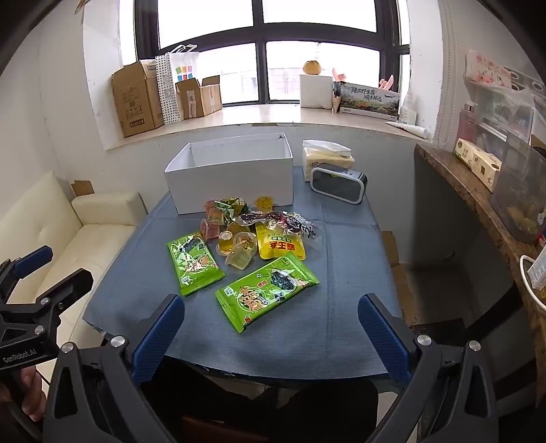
how far between the spot at pixel (387, 327) and the spot at pixel (133, 174)
Give it in millimeters. A rough figure will do. Leave out the unit. 1085
Is the spot at pixel (387, 327) out past 40 mm from the camera? (yes/no) yes
nearer the camera? the spot at pixel (192, 363) or the spot at pixel (288, 238) spot at pixel (192, 363)
please estimate depth for the spot at pixel (267, 82)
Give it in millimeters. A rough figure will do. Leave out the unit. 969
what's the gap in depth from the spot at pixel (97, 278) to the spot at pixel (133, 174)
Give it in millimeters. A rough figure will do. Leave out the unit. 178
Range to the spot at pixel (159, 349) (millimeters)? A rough figure will do. Leave out the unit. 77
